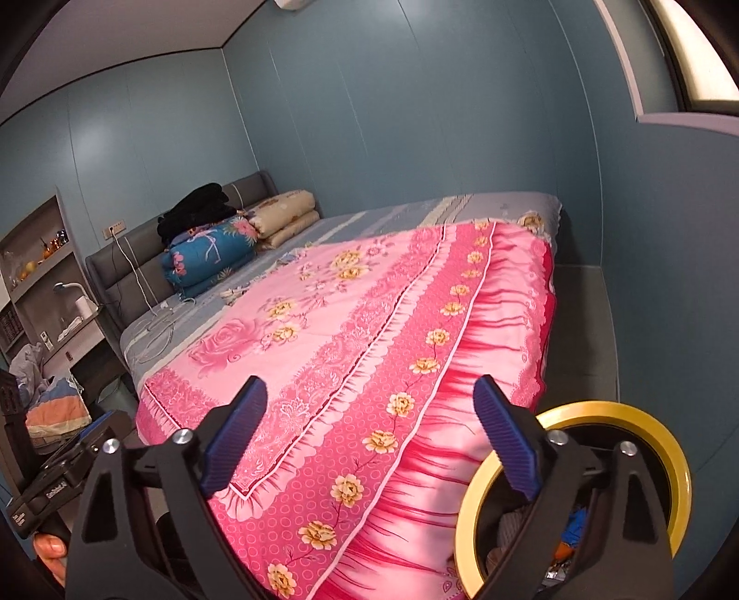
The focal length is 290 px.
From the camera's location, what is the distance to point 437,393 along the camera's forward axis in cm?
44.2

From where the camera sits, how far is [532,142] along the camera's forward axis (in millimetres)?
1175

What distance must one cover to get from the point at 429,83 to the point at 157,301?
230.7cm

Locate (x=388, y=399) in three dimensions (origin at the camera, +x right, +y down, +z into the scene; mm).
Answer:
(29, 173, 469)

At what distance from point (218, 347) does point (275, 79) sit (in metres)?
2.231

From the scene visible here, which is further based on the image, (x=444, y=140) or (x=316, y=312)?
(x=444, y=140)

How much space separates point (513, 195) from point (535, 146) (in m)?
0.323

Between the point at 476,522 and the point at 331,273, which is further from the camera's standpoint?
the point at 331,273

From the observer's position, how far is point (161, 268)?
166.4 cm

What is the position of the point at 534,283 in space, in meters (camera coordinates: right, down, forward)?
(0.385, -0.038, 0.592)

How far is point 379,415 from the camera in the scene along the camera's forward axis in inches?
17.16

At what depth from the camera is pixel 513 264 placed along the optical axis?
67.6 centimetres

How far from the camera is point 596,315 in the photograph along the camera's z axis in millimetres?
1013

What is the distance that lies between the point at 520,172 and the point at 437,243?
88.5 cm

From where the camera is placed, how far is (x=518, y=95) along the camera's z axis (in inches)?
41.71

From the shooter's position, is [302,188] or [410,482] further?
[302,188]

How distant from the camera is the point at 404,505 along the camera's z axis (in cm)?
28.5

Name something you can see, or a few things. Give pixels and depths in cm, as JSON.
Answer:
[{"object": "hanging blanket", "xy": [370, 333], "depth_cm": 65.7}]
